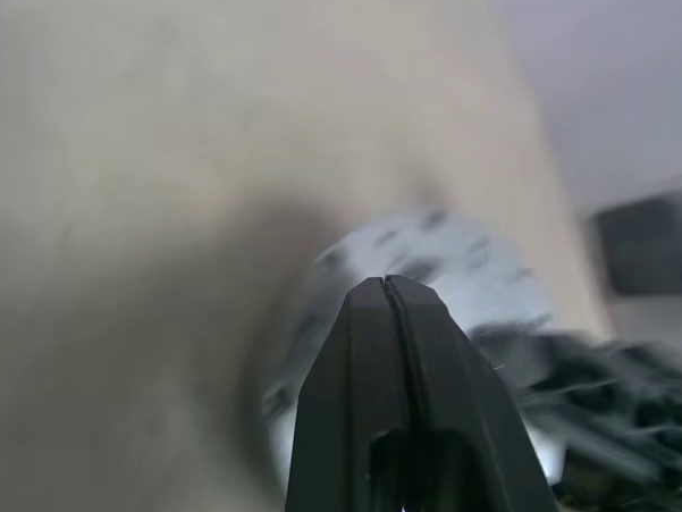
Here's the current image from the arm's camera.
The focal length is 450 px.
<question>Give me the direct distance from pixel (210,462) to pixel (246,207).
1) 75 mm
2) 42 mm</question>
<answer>1</answer>
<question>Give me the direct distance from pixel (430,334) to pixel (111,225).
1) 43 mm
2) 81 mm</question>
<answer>2</answer>
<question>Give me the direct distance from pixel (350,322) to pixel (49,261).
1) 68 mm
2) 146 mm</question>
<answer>1</answer>
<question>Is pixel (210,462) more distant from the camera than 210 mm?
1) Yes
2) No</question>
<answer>2</answer>
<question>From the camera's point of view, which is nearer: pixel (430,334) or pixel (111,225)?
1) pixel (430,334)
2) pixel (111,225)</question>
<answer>1</answer>
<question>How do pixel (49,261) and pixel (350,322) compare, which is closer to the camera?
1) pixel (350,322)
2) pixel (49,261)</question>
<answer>1</answer>
